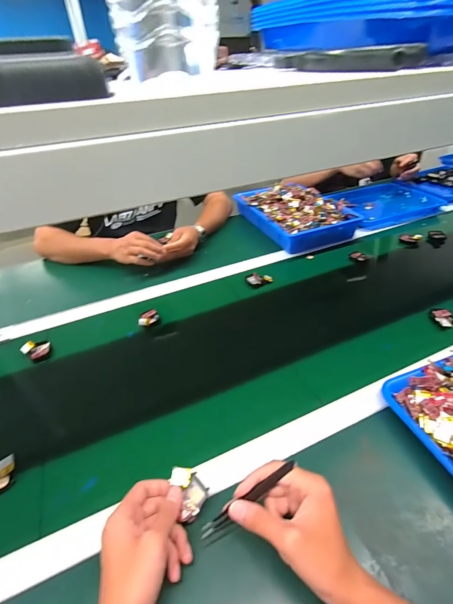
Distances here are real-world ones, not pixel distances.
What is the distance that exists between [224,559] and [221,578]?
16 millimetres

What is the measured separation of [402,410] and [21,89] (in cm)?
52.3

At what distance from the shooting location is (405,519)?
361 millimetres

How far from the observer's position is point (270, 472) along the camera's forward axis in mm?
326

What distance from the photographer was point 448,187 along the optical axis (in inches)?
43.50

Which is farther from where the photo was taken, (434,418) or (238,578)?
(434,418)

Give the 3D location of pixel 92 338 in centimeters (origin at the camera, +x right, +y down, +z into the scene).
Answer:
(-27.0, 7.5, 62.3)

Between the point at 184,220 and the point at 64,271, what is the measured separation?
0.444m

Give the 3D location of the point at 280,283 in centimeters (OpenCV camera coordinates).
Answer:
(12.7, -4.5, 72.6)

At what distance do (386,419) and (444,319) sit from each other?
28.6 cm

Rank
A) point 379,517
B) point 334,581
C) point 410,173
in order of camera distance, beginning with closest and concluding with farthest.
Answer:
point 334,581, point 379,517, point 410,173

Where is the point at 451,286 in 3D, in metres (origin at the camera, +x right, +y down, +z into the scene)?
(1.238, -0.088, 1.698)

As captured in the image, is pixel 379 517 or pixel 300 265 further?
pixel 300 265

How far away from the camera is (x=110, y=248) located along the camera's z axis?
2.575 feet

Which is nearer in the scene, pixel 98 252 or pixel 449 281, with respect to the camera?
pixel 98 252

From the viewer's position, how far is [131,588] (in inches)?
10.72

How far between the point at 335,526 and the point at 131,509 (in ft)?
0.680

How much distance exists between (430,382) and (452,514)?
0.554 feet

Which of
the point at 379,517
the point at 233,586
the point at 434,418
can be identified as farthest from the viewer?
the point at 434,418

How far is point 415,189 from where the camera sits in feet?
3.585

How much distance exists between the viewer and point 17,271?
0.849 meters

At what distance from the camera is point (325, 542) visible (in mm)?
280

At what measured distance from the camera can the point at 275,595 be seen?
1.039 feet
